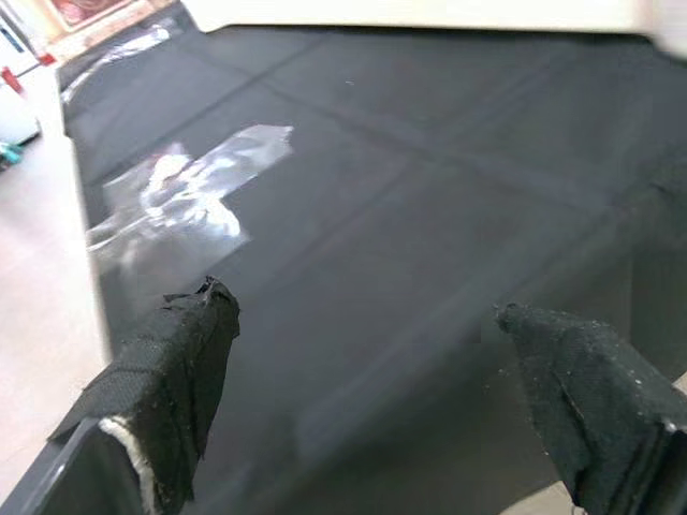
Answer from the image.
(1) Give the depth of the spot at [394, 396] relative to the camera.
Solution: 139mm or so.
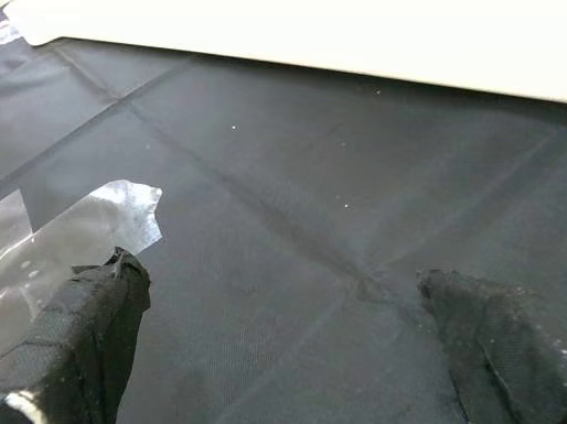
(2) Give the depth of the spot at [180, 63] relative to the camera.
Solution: 295mm or so.
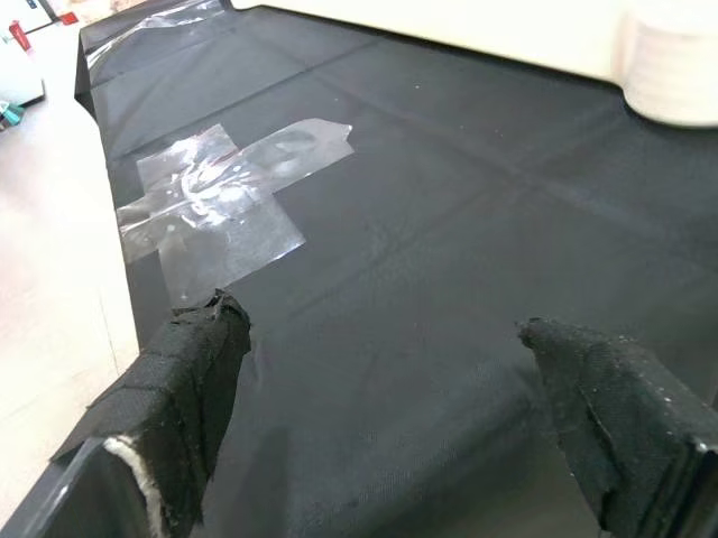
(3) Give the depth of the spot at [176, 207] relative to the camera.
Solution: 257mm or so.
